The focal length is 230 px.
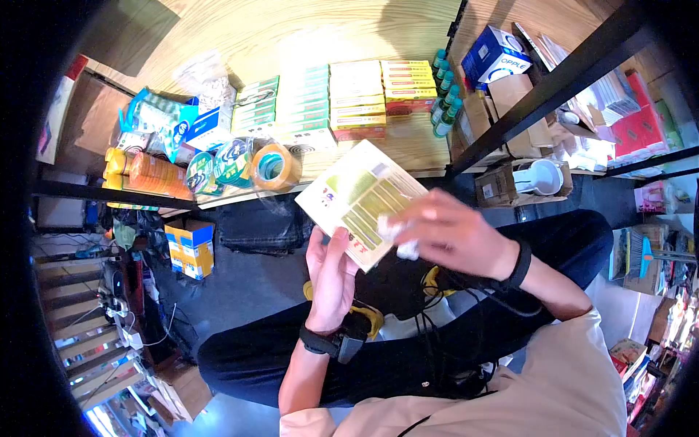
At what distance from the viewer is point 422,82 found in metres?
0.48

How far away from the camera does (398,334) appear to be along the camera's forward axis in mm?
618

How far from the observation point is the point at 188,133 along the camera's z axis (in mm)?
428

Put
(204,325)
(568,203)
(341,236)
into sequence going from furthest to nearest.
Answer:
(204,325), (568,203), (341,236)

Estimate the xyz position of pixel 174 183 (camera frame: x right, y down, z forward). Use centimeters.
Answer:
(-71.9, -16.1, 56.4)

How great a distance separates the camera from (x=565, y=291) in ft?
0.77

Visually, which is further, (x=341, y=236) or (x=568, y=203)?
(x=568, y=203)

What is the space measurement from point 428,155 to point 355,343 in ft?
1.74

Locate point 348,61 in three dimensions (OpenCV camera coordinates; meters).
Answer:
(-0.065, -0.449, 0.479)

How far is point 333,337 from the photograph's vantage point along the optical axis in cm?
29.7

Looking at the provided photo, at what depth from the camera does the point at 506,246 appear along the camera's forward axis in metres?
0.25

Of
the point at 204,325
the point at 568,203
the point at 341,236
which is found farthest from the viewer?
the point at 204,325

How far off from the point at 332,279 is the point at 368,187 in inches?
5.14

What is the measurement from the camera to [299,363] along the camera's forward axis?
0.945 feet

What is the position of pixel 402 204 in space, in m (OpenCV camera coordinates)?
(0.040, -0.032, 0.300)

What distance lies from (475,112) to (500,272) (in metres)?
0.41

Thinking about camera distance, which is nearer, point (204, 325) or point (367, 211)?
point (367, 211)

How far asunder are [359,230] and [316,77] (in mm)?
466

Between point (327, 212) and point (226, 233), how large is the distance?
663mm

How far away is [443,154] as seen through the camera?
2.013 ft

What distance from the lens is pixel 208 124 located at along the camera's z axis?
42.9cm

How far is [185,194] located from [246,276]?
40.2 centimetres
